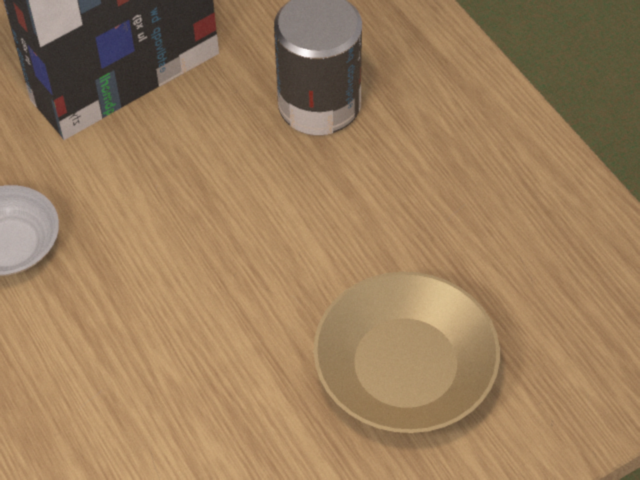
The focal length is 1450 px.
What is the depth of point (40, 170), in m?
1.26
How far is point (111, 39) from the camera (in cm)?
122.8
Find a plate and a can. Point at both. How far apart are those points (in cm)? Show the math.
Plate: at (406, 352), depth ≈ 114.9 cm
Can: at (318, 64), depth ≈ 119.8 cm
Difference across the image ≈ 24.5 cm
Depth difference = 119.8 - 114.9 = 4.9 cm
Straight-line distance = √(difference across the image² + depth difference²) = √(24.5² + 4.9²) = 25.0 cm
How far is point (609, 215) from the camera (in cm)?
122.8
